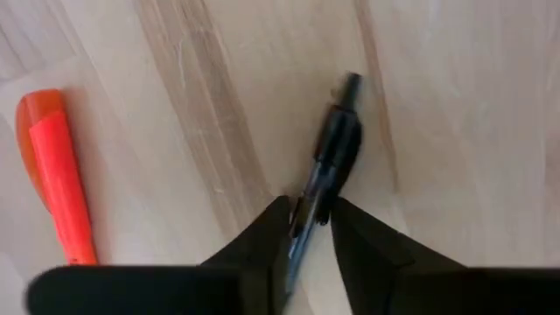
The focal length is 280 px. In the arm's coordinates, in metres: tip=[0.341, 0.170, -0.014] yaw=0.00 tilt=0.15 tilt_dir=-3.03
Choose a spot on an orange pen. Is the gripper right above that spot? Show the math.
Orange pen: at (41, 125)
Going straight down, the gripper lands at: (308, 206)
Error right in the picture ≈ -0.092 m
Error up in the picture ≈ 0.032 m
Picture right, in the arm's axes = (cos(yaw), sin(yaw)) = (cos(0.00), sin(0.00)) = (1.000, 0.000)
Picture up, in the arm's axes = (-sin(yaw), cos(yaw)) = (0.000, 1.000)
Move = error right * picture right + error up * picture up = -0.092 * (1.000, 0.000) + 0.032 * (0.000, 1.000) = (-0.092, 0.032) m
Goal = tip + move = (0.341, 0.170) + (-0.092, 0.032) = (0.249, 0.202) m
Length of the move = sqrt((-0.092)^2 + 0.032^2) = 0.097 m
Lined up (within 0.02 m)? 0.097 >= 0.02, so no
